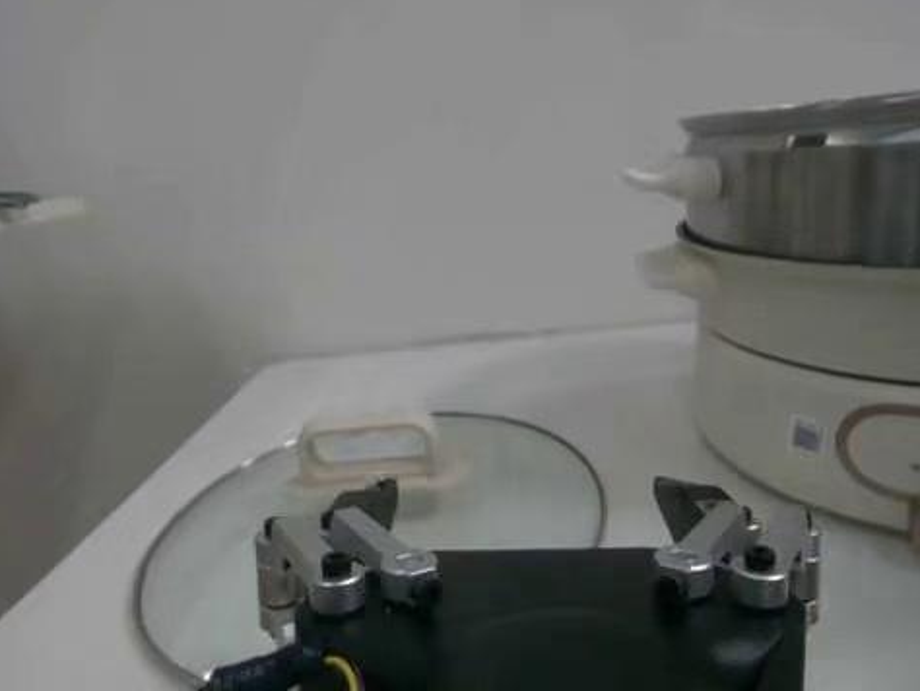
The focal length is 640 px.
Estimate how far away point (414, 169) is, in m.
0.685
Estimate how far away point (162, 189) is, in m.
0.701
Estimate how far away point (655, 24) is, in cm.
62.9
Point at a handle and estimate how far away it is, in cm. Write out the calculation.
Pixel: (686, 175)
Endpoints: (625, 178), (721, 178)
Size in pixels = 721 - 625 = 96 px
True size ≈ 5.6 cm
Depth = focal length × true size / size in pixels = 640 × 5.6 / 96 = 37.3 cm
